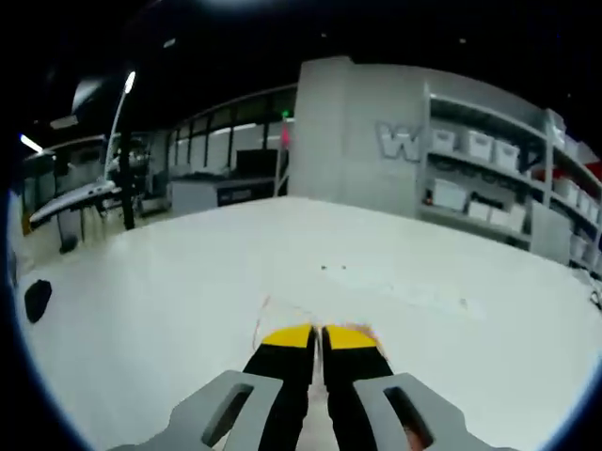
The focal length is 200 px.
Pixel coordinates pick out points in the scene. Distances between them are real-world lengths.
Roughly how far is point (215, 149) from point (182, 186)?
5.728 ft

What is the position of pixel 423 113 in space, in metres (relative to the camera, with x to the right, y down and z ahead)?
(1.057, -1.125, 1.403)

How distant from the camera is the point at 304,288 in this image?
0.224 meters

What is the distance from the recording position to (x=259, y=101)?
2430 millimetres

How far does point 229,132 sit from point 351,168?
2219mm

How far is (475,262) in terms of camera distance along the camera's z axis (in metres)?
0.318

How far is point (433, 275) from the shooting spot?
0.873 ft

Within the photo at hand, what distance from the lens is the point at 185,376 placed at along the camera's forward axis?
91 mm

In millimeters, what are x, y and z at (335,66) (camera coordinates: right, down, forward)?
(250, -1778, 1555)

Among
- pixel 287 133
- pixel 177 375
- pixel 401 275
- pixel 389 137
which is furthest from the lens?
pixel 287 133

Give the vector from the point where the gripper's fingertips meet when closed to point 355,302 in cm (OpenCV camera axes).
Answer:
(3.6, 2.2, 7.7)

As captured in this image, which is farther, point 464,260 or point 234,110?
point 234,110

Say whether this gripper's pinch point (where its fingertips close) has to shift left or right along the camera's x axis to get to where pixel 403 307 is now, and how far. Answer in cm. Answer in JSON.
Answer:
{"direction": "right", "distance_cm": 9.2}

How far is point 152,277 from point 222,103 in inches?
135.01

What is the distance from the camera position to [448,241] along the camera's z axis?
449 mm

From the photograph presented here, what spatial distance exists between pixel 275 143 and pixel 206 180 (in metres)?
1.330

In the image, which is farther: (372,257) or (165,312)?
(372,257)

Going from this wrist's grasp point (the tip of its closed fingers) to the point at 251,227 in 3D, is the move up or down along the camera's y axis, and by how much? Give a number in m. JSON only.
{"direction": "up", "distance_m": 0.064}

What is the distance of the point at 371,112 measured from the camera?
5.213 ft

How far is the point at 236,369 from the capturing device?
0.109 meters

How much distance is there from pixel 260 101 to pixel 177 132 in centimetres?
226.7

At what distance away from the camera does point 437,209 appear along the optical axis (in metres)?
1.225

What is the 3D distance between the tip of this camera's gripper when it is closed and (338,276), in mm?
131

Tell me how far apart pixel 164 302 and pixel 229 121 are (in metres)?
3.408

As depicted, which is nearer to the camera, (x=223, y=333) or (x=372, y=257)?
(x=223, y=333)

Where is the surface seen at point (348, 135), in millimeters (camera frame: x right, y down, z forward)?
(353, -932, 1733)

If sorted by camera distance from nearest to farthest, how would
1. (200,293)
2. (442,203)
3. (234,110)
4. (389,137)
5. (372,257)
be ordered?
(200,293), (372,257), (442,203), (389,137), (234,110)
